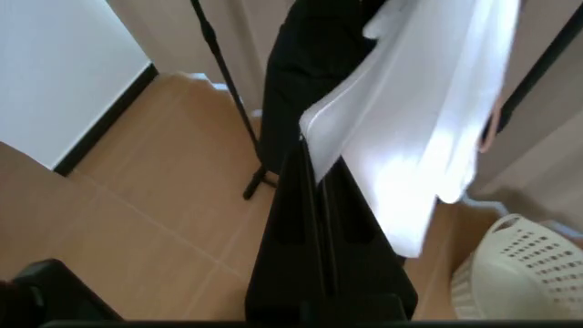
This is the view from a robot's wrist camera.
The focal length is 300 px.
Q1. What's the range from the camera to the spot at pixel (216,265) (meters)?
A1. 1.322

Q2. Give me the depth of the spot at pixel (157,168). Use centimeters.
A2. 161.6

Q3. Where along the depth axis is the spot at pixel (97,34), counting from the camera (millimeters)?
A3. 1533

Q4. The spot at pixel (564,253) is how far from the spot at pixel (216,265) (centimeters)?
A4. 127.6

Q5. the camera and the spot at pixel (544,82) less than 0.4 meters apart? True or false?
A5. False

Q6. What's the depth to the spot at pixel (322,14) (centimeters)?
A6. 48.3

